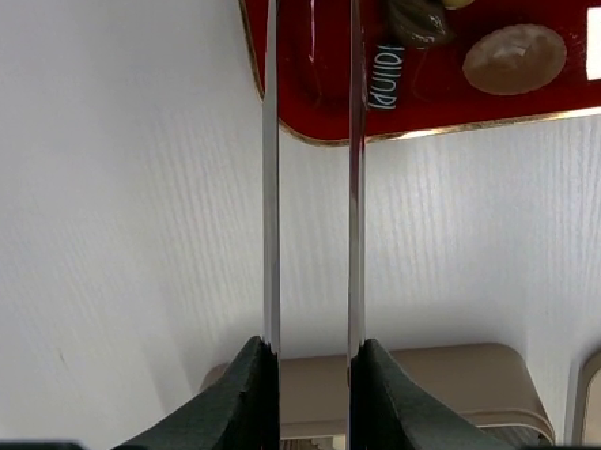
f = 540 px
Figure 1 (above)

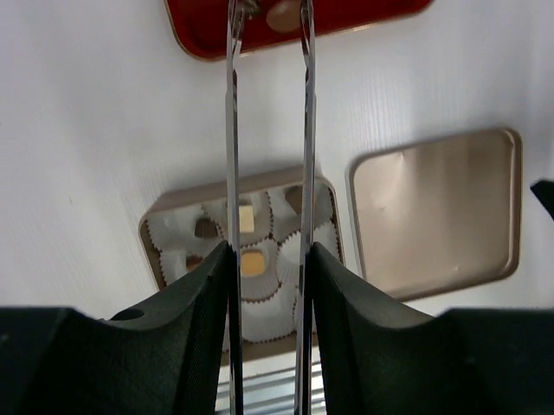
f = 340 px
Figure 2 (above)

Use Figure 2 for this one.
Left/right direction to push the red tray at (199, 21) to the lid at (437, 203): right.
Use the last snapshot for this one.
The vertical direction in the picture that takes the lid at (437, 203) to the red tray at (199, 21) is up.
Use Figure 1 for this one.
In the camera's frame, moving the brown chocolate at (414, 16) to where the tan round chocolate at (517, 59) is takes 0.04 metres right, 0.02 metres down and 0.00 metres back.
